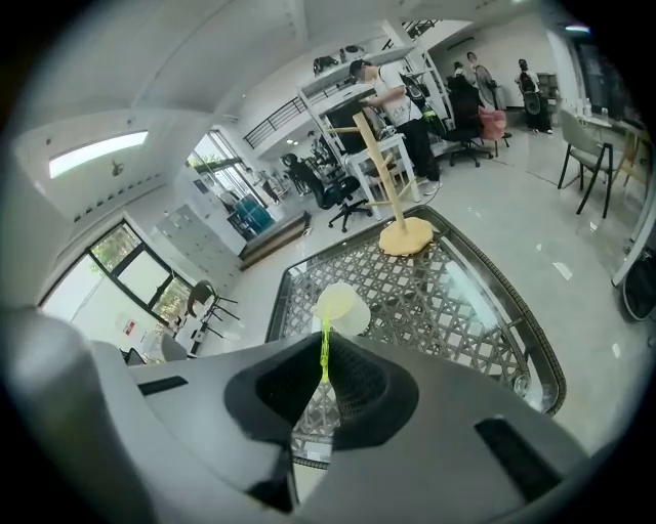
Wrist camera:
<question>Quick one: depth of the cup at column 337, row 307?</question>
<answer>26.5 cm</answer>
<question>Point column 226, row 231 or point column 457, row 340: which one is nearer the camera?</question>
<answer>point column 457, row 340</answer>
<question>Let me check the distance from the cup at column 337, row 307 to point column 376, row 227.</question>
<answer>35.9 cm</answer>
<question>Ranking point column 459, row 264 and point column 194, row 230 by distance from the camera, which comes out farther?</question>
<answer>point column 194, row 230</answer>
